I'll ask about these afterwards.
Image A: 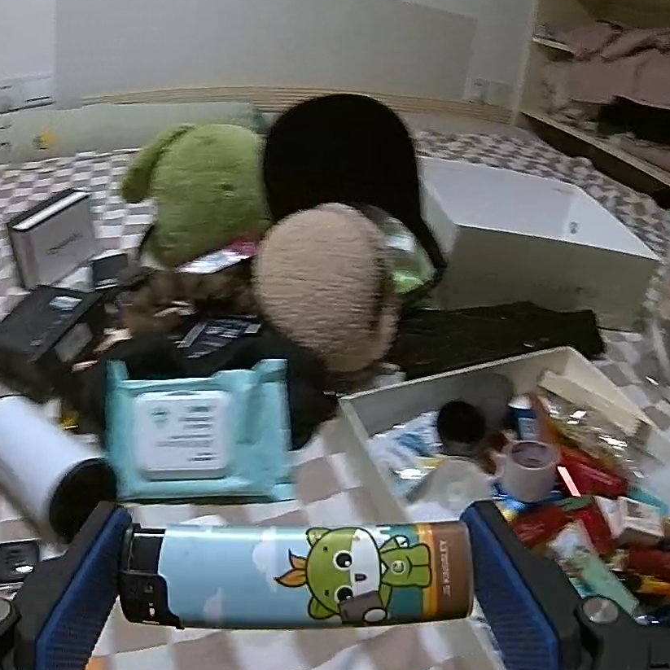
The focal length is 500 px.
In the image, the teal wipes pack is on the left.
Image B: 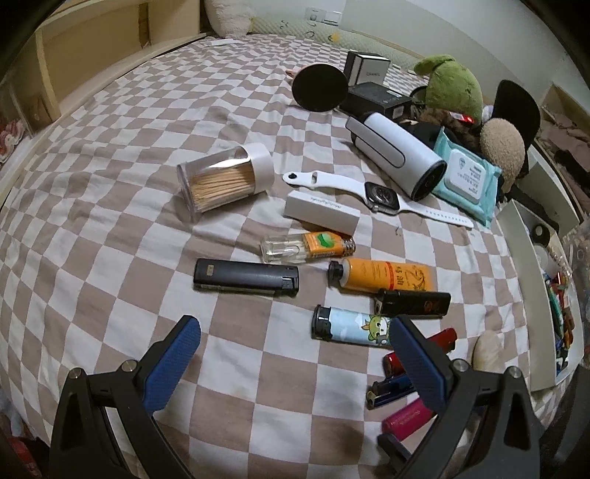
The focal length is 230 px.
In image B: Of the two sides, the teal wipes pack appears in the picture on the right.
